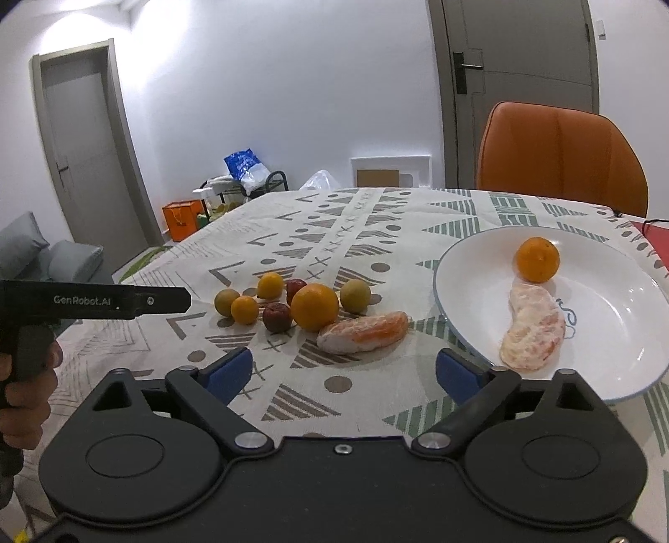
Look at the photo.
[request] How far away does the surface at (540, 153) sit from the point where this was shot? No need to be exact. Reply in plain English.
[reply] It's roughly 59 centimeters from the lens.
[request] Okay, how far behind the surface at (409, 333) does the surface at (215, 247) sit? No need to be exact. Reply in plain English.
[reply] Around 19 centimeters, I think.
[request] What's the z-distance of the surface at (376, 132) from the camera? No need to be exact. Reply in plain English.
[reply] Somewhere near 161 centimeters.
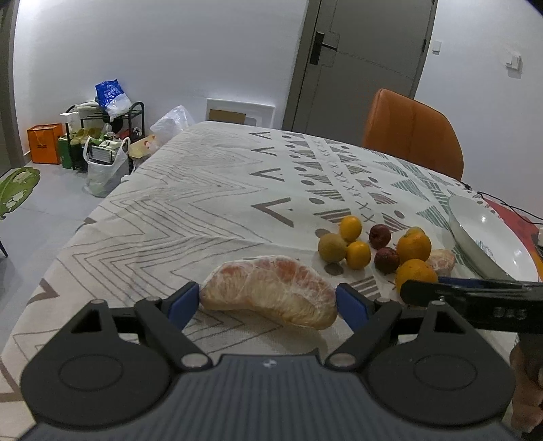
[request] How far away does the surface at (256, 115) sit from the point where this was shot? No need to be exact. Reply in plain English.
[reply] It's roughly 156 centimeters from the lens.
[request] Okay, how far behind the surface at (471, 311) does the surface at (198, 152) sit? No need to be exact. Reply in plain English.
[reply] Around 24 centimeters, I think.
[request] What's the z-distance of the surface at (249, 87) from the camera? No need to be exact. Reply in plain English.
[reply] Somewhere near 147 centimeters.
